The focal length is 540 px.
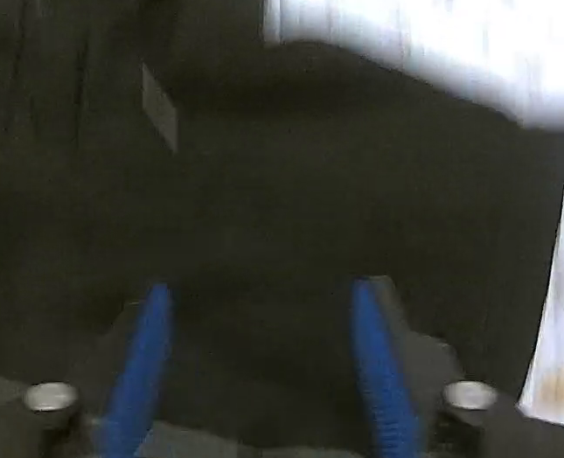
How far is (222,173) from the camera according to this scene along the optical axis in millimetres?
248

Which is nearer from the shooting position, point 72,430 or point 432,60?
point 72,430

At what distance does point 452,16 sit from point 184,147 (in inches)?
6.87

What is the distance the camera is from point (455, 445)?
0.073m

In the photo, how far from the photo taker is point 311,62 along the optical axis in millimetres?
246

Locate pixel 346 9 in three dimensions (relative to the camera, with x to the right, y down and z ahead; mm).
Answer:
(40, -130, 301)

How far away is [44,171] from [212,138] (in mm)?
90

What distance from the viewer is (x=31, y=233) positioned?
24.9 centimetres

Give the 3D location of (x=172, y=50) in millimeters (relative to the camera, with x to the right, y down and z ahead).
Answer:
(-56, -91, 260)

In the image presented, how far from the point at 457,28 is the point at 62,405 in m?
0.289

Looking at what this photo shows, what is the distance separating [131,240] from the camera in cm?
24.4

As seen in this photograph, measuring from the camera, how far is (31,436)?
0.068m

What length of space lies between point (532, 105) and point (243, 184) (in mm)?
163

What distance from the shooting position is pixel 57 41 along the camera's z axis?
27.2cm

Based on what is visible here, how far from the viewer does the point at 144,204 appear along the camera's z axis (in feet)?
0.816

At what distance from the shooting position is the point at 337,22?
0.300m

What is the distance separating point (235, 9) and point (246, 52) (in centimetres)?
3.6

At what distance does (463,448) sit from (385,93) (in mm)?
198

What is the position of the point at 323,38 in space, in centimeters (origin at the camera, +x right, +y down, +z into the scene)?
(2.1, -9.2, 25.1)
